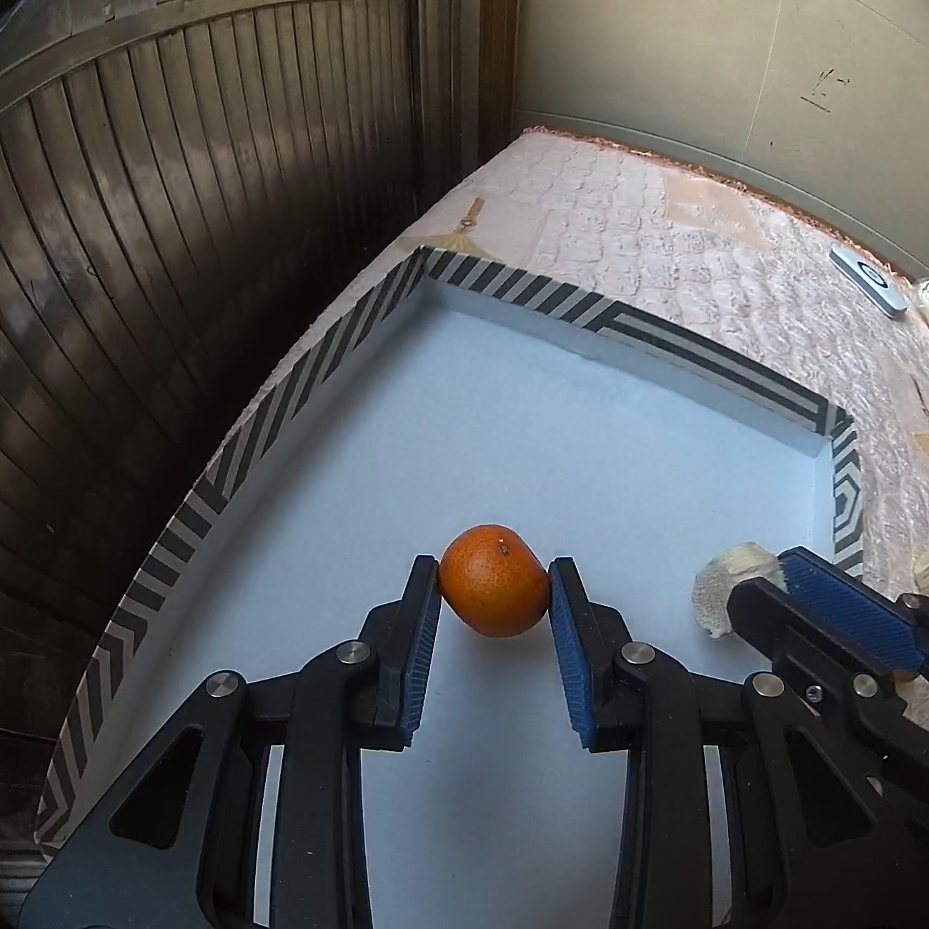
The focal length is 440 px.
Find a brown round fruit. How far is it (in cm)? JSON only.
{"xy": [491, 579], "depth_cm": 10.6}
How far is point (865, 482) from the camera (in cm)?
17.7
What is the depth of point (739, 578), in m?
0.112
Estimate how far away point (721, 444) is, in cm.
18.2
